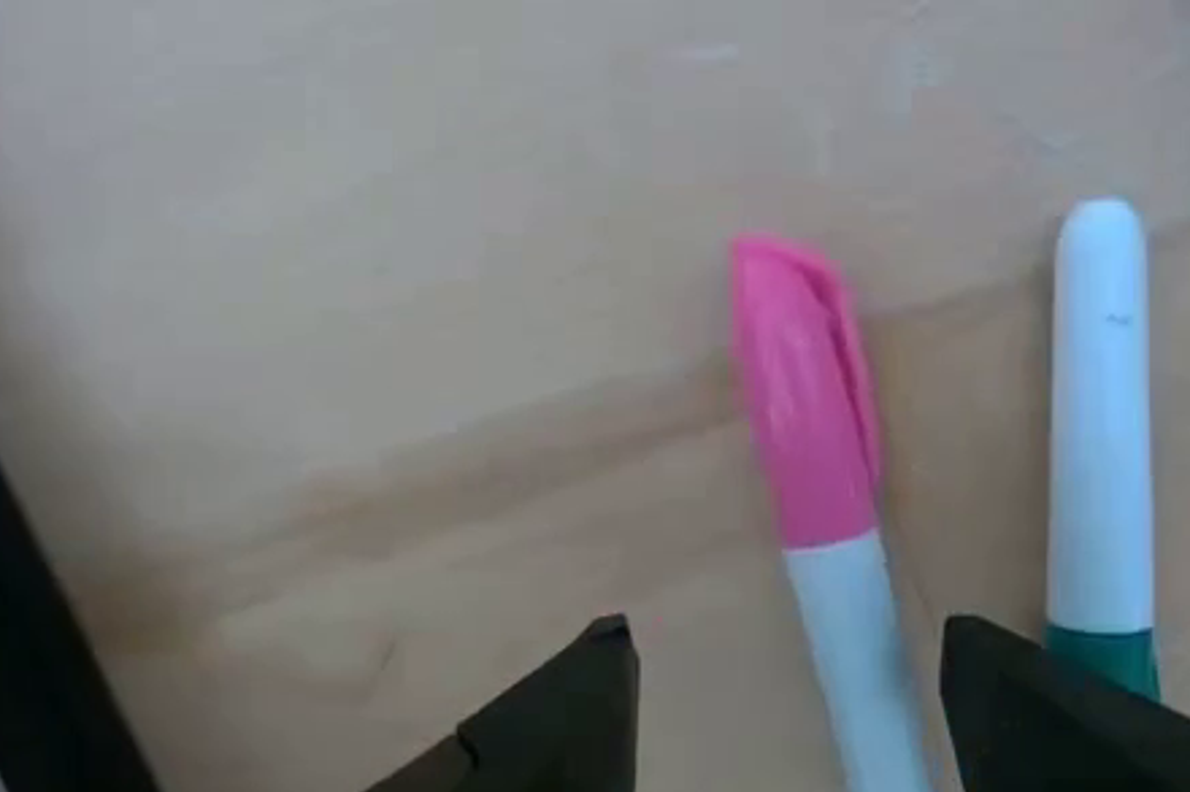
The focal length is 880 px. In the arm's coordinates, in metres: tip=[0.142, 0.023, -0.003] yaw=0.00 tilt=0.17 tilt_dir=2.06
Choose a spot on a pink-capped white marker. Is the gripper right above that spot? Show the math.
Pink-capped white marker: pixel (828, 609)
Where the gripper would land: (782, 603)
Gap right in the image ≈ 0.006 m
Gap up in the image ≈ 0.003 m
Image right, in the arm's axes = (cos(yaw), sin(yaw)) = (cos(0.00), sin(0.00)) = (1.000, 0.000)
Image up, in the arm's axes = (-sin(yaw), cos(yaw)) = (0.000, 1.000)
Move = gap right × image right + gap up × image up = 0.006 × (1.000, 0.000) + 0.003 × (0.000, 1.000) = (0.006, 0.003) m
Goal = tip + move = (0.142, 0.023) + (0.006, 0.003) = (0.148, 0.026) m
Length of the move = √(0.006² + 0.003²) = 0.007 m
Lined up (within 0.02 m)? 0.007 < 0.02, so yes
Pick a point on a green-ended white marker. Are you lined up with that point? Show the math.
Green-ended white marker: pixel (1102, 431)
Where the gripper would land: (782, 603)
Gap right in the image ≈ 0.040 m
Gap up in the image ≈ 0.027 m
Image right, in the arm's axes = (cos(yaw), sin(yaw)) = (cos(0.00), sin(0.00)) = (1.000, 0.000)
Image up, in the arm's axes = (-sin(yaw), cos(yaw)) = (0.000, 1.000)
Move = gap right × image right + gap up × image up = 0.040 × (1.000, 0.000) + 0.027 × (0.000, 1.000) = (0.040, 0.027) m
Goal = tip + move = (0.142, 0.023) + (0.040, 0.027) = (0.182, 0.050) m
Length of the move = √(0.040² + 0.027²) = 0.048 m
Lined up (within 0.02 m)? 0.048 ≥ 0.02, so no
